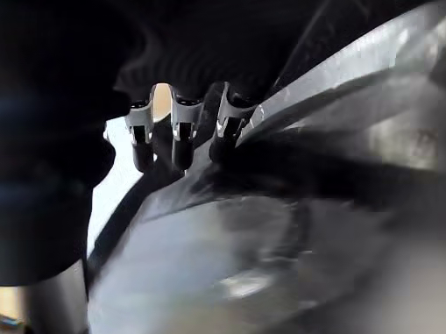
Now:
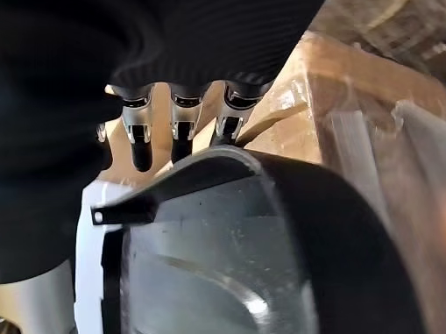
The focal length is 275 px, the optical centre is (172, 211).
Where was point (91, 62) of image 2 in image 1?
on the gripper
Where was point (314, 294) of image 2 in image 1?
moved
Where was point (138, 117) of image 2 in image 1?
on the gripper
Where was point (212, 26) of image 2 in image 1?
on the gripper
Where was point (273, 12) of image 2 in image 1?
on the gripper
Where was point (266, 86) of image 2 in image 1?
on the gripper
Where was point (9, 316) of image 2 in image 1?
on the gripper
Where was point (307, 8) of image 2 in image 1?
on the gripper
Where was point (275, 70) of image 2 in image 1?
on the gripper
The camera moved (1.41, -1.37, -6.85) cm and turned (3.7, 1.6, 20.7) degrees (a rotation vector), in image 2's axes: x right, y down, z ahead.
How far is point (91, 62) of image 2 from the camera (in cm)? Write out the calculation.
In image 1: it moves with the camera, so can't triangulate
Depth: about 5.2 cm
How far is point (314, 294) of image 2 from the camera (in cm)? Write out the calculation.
In image 1: it moved, so can't triangulate
Depth: about 7.8 cm
